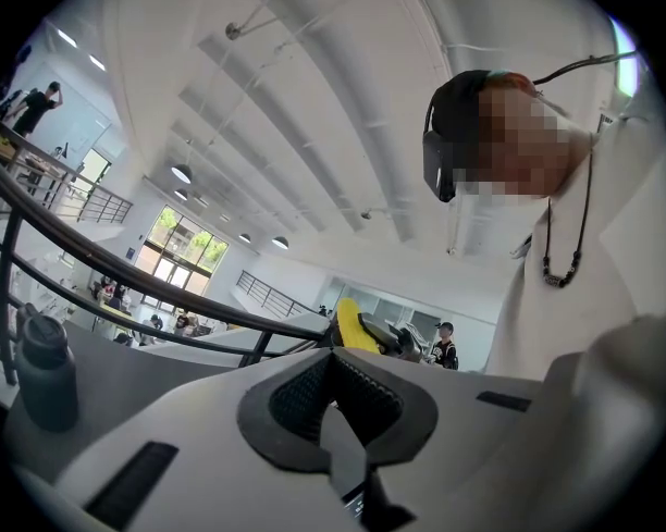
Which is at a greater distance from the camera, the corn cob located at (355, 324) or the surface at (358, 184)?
The surface at (358, 184), it's more distant.

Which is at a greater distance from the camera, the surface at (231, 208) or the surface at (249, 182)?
The surface at (231, 208), it's more distant.

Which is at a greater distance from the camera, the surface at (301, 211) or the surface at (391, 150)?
The surface at (301, 211), it's more distant.

